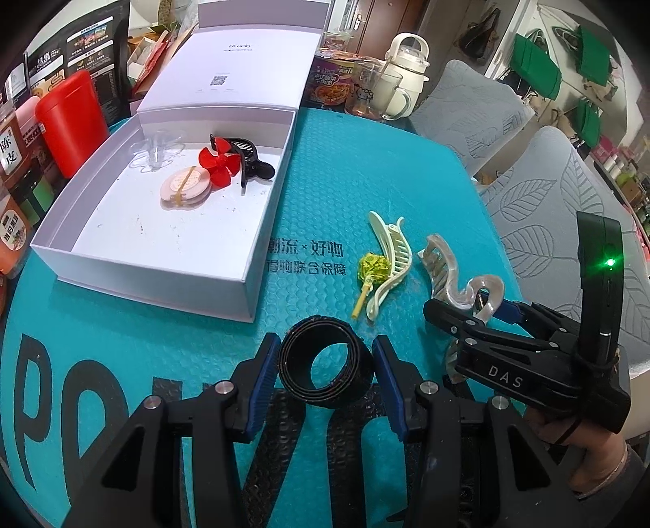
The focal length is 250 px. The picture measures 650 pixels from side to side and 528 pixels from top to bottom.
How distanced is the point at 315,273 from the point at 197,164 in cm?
19.1

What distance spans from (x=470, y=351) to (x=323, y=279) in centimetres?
12.4

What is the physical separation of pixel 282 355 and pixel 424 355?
0.13 meters

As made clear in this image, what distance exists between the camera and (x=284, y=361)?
11.0cm

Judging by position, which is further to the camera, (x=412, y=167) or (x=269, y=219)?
(x=412, y=167)

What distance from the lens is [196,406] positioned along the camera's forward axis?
0.210 ft

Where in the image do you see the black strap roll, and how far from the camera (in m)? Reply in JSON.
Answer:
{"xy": [300, 377], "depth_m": 0.113}

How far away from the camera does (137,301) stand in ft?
0.51

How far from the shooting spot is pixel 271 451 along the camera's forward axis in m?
0.13

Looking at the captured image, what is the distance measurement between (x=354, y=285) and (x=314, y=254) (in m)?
0.04

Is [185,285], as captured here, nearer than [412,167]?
Yes

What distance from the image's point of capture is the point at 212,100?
21.8 centimetres

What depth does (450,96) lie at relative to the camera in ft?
1.87

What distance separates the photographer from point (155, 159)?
0.771 ft

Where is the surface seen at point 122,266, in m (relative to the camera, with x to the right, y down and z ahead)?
(-0.123, -0.005, 0.116)

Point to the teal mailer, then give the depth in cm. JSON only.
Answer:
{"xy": [345, 182], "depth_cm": 26.6}

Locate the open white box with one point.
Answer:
(260,260)

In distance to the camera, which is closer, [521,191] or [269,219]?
[269,219]

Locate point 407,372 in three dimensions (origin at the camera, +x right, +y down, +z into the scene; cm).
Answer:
(3.2, 3.7, 8.7)

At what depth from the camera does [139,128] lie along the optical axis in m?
0.22
